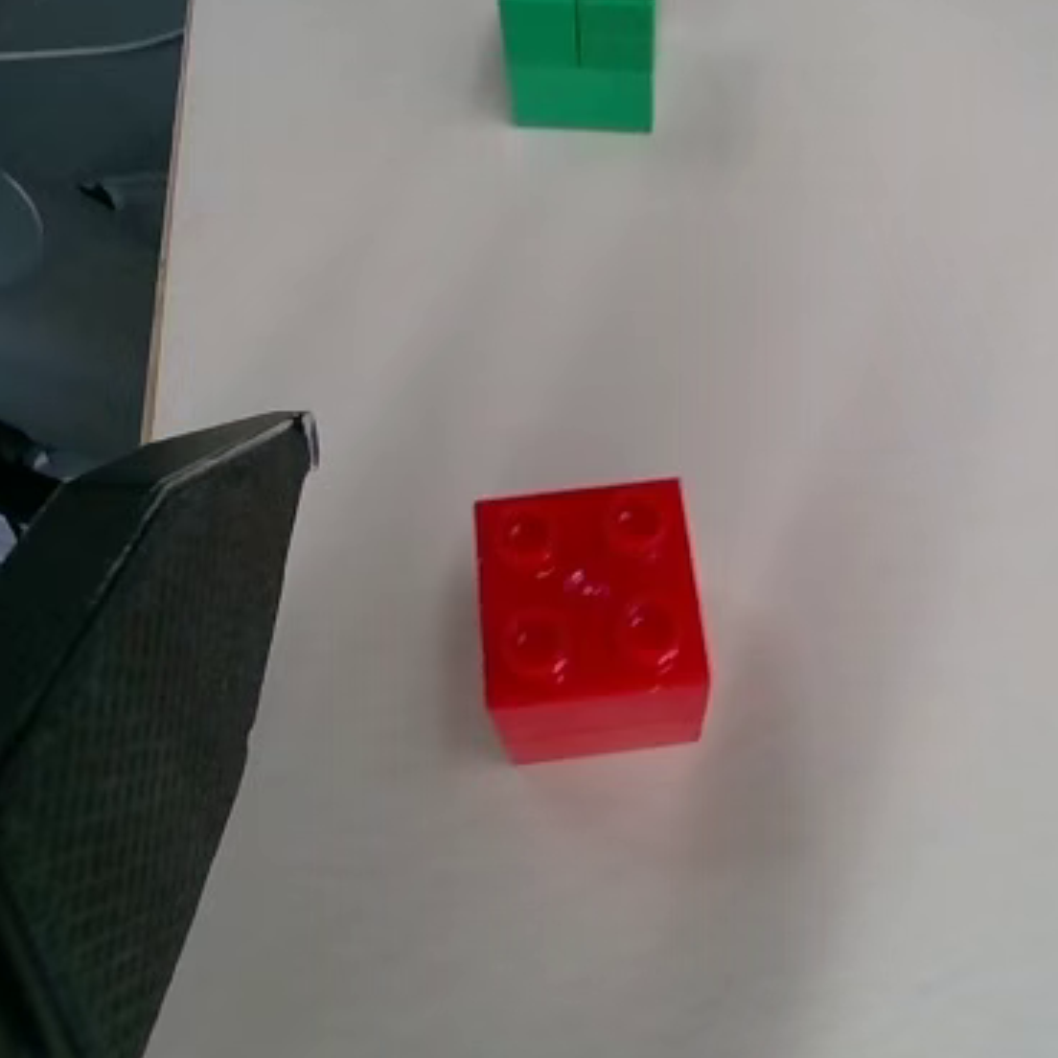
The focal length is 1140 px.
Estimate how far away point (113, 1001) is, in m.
0.064
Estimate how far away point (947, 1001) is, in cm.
16.3
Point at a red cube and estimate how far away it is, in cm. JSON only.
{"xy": [587, 602], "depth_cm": 15.7}
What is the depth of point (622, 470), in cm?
20.5
